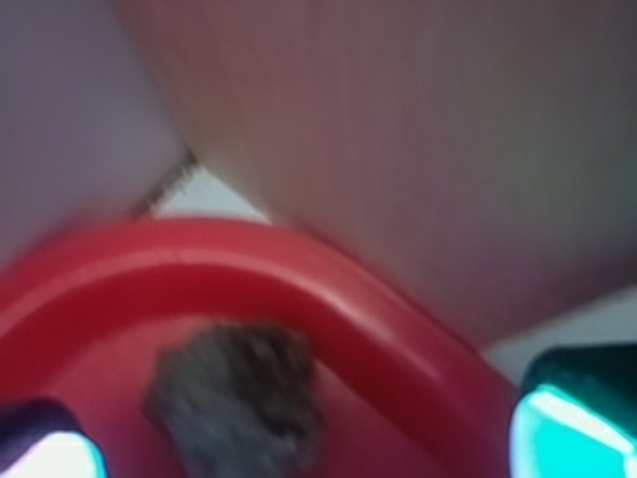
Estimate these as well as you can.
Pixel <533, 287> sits 6.4 cm from the camera.
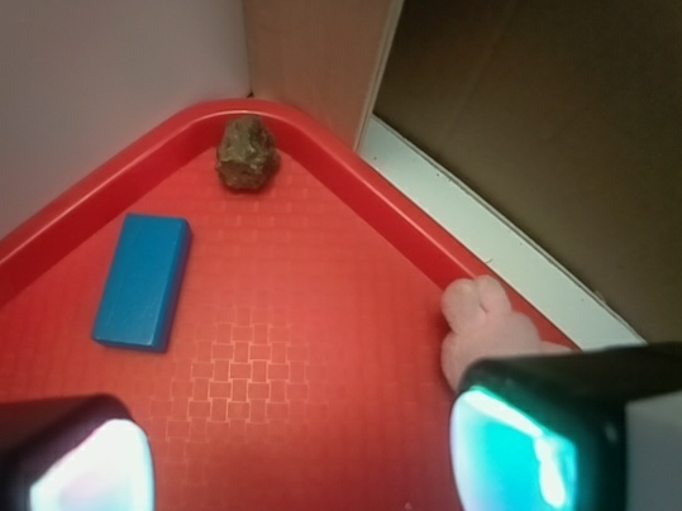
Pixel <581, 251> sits 21.6 cm from the camera.
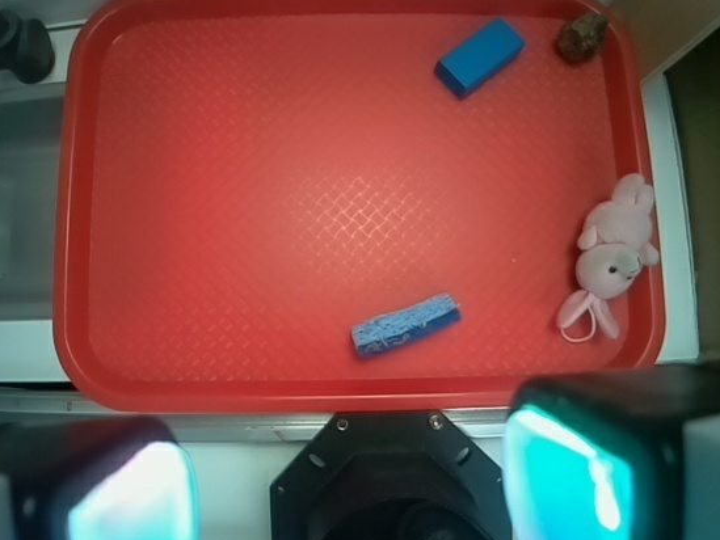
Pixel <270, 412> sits 27.8 cm from the camera.
